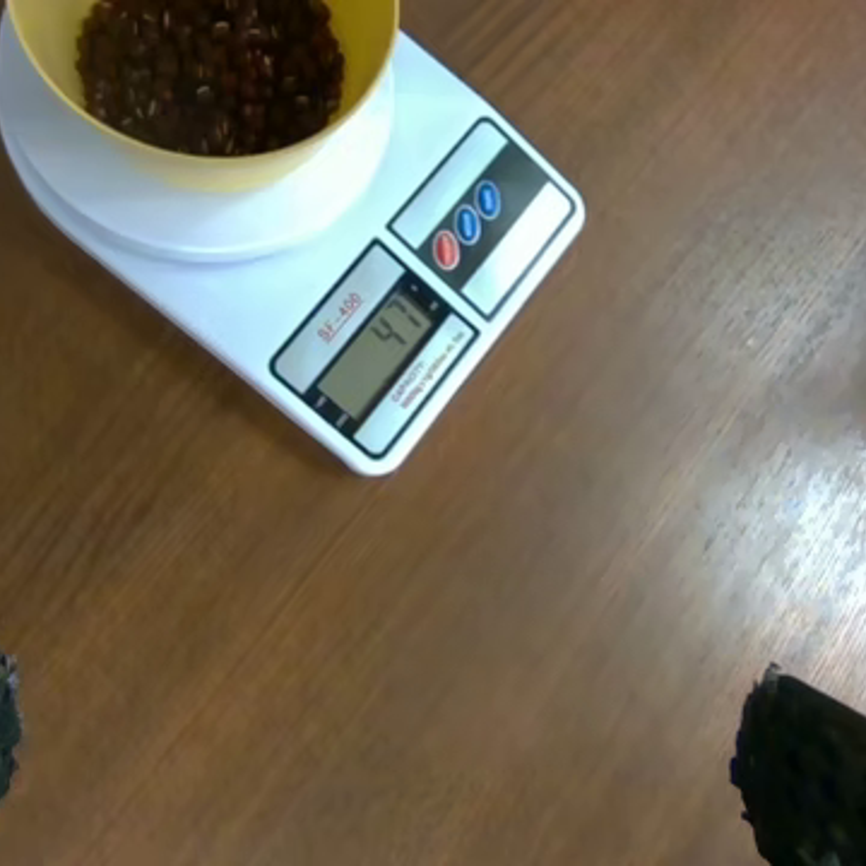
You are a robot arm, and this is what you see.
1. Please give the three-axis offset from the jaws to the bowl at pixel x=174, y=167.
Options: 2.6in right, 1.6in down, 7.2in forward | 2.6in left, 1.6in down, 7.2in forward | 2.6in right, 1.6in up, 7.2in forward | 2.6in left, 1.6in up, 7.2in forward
2.6in left, 1.6in up, 7.2in forward
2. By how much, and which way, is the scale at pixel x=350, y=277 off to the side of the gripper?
0.6in left.
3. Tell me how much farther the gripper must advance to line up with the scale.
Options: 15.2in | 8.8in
8.8in
